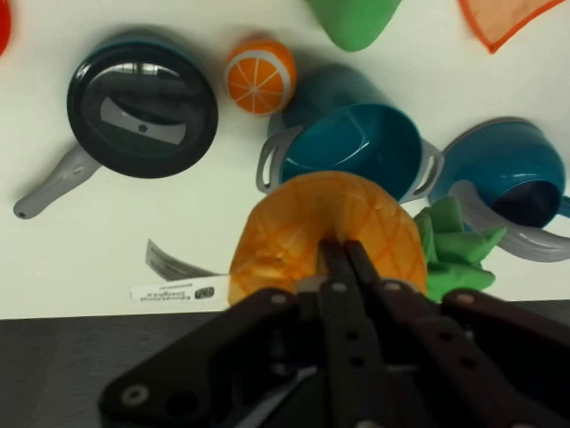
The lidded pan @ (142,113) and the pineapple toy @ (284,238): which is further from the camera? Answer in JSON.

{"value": "lidded pan"}

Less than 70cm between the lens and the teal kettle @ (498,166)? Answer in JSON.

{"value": true}

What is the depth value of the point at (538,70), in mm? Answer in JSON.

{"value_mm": 416}

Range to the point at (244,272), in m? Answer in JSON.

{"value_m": 0.171}

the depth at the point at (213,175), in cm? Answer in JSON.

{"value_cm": 41.6}

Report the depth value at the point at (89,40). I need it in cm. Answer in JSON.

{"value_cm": 31.8}

